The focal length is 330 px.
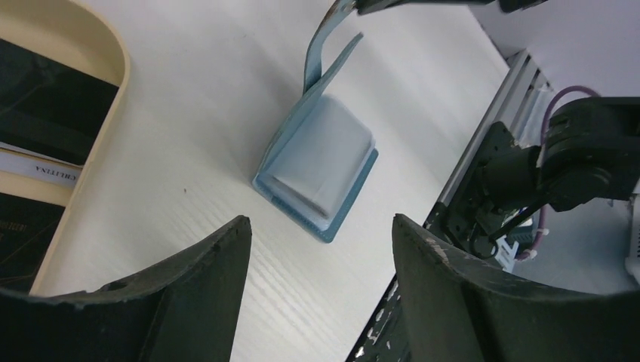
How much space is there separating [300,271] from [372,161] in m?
0.12

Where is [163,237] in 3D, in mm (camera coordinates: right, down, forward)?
(-101, 35, 203)

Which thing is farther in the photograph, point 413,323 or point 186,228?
point 186,228

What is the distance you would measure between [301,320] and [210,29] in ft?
0.76

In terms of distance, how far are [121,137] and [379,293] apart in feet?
0.74

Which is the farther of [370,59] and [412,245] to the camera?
[370,59]

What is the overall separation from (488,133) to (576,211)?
225mm

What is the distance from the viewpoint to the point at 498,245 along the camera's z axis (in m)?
0.37

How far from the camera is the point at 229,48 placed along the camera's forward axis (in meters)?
0.26

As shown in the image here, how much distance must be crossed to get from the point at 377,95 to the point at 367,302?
0.20 meters

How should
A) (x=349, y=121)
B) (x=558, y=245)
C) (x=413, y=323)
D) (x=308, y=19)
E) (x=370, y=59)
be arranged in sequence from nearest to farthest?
(x=413, y=323)
(x=349, y=121)
(x=308, y=19)
(x=370, y=59)
(x=558, y=245)

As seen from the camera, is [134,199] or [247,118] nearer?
[134,199]

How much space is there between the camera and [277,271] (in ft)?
0.77

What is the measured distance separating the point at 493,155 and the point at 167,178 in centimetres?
36.1

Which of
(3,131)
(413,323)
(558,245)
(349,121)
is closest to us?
(413,323)

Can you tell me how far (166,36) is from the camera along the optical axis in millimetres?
234

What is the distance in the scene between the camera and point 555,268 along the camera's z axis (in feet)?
1.40

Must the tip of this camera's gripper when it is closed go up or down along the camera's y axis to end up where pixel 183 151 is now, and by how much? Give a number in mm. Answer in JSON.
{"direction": "up", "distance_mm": 39}

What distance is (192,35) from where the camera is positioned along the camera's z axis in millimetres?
244

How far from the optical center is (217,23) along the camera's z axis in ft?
0.85

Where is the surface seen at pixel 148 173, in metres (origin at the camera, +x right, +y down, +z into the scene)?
(-0.113, -0.006, 0.207)

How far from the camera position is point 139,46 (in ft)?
0.73

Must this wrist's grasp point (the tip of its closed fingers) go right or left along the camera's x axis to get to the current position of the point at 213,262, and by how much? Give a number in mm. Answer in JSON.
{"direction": "left", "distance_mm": 32}

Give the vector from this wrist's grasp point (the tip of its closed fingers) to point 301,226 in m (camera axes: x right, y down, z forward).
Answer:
(-0.016, 0.016, 0.104)

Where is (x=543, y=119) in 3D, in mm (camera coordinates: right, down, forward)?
(338, -97, 502)

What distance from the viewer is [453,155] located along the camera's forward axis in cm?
37.4

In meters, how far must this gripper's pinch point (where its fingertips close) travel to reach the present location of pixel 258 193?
0.10
